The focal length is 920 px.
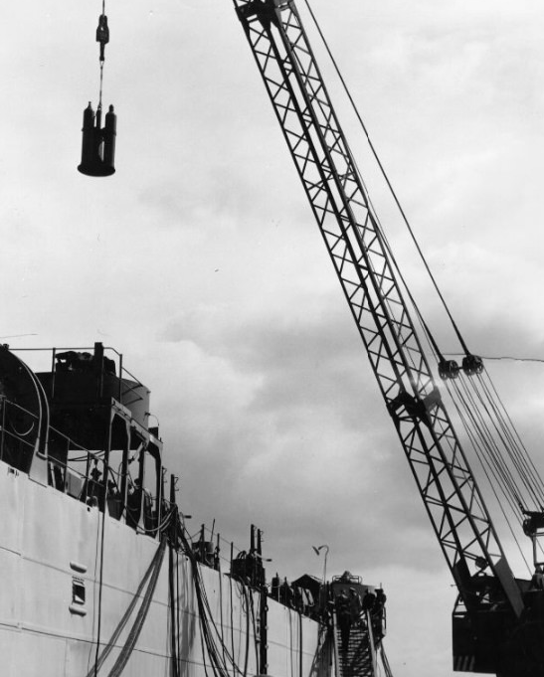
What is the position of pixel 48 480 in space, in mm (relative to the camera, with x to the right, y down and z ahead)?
(-4301, 2733, 17545)

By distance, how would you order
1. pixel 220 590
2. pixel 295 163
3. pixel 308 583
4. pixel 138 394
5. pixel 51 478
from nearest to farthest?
pixel 51 478 < pixel 138 394 < pixel 220 590 < pixel 295 163 < pixel 308 583

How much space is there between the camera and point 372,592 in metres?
42.5

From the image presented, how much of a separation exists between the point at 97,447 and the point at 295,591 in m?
20.2

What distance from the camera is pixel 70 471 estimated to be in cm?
1852

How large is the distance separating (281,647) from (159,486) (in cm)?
1401

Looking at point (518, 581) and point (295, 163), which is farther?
point (295, 163)

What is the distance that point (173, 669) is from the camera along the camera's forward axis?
2200 cm

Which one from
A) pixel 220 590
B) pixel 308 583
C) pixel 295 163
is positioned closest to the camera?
pixel 220 590

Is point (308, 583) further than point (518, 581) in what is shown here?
Yes

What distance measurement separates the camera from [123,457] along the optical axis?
69.0 feet

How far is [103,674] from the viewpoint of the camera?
1779 centimetres

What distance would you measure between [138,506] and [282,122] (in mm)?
16171

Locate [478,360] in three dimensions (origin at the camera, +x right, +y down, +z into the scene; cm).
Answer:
(677, 72, 3026)

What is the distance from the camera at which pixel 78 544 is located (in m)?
17.0

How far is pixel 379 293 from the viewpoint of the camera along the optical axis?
1236 inches

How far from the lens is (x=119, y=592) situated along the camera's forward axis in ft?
62.6

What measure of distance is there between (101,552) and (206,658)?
345 inches

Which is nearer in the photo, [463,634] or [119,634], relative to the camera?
[119,634]

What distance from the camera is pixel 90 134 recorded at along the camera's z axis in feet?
51.4

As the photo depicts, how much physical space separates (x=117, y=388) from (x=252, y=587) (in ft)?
40.4

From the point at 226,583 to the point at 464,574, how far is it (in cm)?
745

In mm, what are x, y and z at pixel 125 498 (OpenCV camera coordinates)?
(-3257, 3567, 20356)
